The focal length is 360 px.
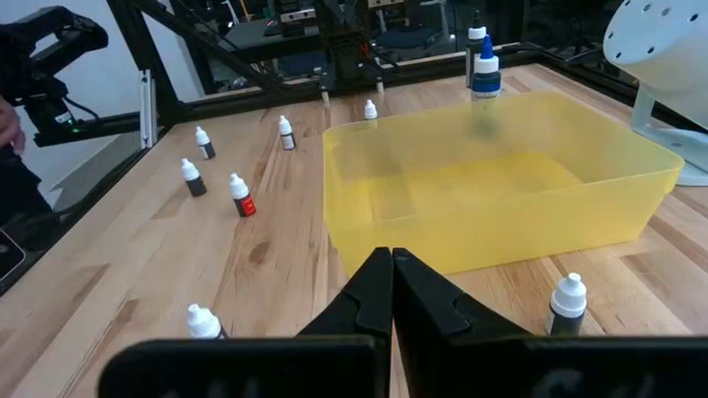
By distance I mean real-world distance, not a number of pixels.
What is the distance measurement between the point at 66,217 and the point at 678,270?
0.640 m

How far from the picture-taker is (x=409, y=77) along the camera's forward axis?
2.352ft

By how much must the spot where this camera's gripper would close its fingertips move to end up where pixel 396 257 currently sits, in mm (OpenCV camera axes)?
(0, -3, -13)

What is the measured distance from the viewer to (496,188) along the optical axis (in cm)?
36.7

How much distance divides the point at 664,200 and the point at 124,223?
0.565 m

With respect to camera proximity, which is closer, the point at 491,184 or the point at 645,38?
the point at 645,38

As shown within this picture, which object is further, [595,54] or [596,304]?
[595,54]

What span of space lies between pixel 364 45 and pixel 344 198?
1.347ft

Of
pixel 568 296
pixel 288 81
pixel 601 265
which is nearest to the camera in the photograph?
pixel 568 296

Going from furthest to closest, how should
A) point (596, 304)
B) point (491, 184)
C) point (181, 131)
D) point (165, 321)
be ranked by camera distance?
point (181, 131), point (491, 184), point (165, 321), point (596, 304)

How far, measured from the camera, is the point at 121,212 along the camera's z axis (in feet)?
1.510

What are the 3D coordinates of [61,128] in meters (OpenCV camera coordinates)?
(-0.510, -0.124, 0.617)

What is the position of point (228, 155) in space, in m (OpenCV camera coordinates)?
(-0.199, -0.070, 0.560)

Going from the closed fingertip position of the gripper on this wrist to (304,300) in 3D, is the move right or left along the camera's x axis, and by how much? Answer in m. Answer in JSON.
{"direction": "left", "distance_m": 0.051}

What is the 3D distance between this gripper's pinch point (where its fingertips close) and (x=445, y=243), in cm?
16.0

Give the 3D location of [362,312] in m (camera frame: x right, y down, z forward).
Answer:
(0.001, 0.020, 0.066)

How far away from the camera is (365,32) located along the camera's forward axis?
2.068 feet

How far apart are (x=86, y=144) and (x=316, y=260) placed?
64.5 centimetres

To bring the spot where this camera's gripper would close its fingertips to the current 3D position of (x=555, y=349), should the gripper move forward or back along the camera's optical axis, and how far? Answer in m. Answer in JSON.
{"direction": "back", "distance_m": 0.074}

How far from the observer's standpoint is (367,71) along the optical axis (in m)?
0.695

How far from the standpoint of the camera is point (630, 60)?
0.292 meters

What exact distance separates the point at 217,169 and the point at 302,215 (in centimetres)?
20.4

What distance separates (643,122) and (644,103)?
24 mm

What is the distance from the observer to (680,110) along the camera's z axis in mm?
313

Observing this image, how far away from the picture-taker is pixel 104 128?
66.0 centimetres

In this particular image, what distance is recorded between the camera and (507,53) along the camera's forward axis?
0.714m

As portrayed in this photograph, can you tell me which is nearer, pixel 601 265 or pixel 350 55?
pixel 601 265
